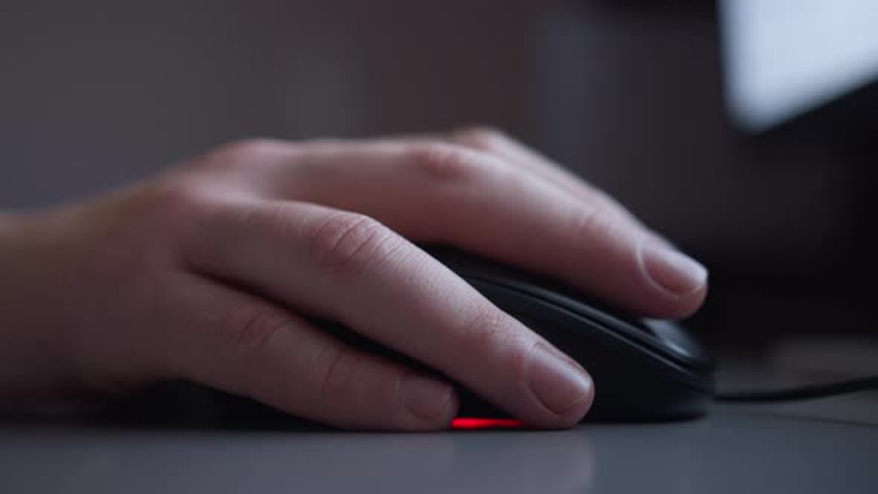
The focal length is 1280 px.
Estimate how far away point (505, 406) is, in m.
0.246
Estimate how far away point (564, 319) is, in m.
0.253
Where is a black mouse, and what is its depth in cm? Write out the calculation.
Position in the image: (540, 305)
Opposite edges: (112, 412), (697, 345)
Span in the image = √((697 − 112)² + (412 − 345)²) = 589 px
True span ≈ 11.8 cm
Depth = focal length × true span ÷ span in the image = 1280 × 11.8 ÷ 589 = 25.6 cm
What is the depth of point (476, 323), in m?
0.245
